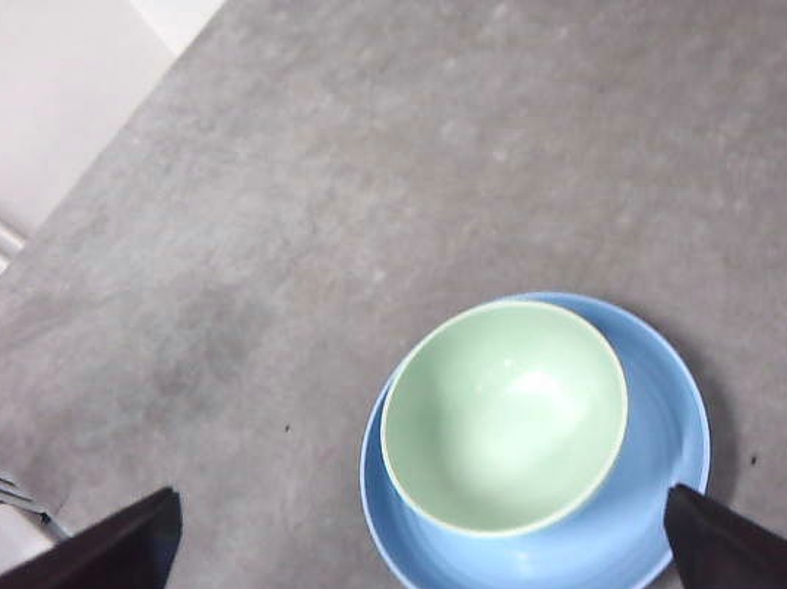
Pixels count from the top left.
the green bowl at (506, 405) left-right relation to gripper = right
the blue plate at (552, 578) left-right relation to gripper = right
TCP to the blue plate at (552, 578) along tool axis (mm) = 177
